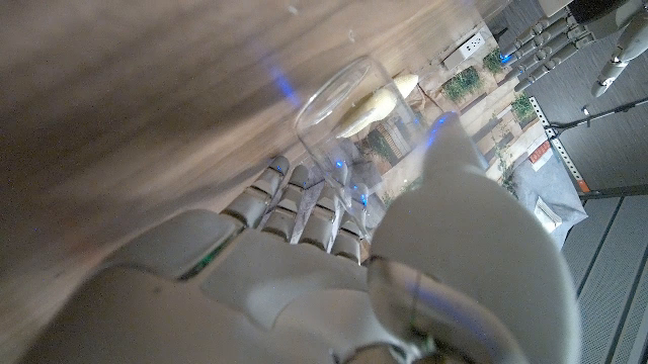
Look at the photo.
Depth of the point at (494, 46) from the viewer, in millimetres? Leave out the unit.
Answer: 963
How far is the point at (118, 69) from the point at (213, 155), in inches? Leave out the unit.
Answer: 2.3
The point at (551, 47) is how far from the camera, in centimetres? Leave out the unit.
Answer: 39.8
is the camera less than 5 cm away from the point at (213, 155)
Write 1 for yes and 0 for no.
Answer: 0
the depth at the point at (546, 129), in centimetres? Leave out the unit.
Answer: 185.3
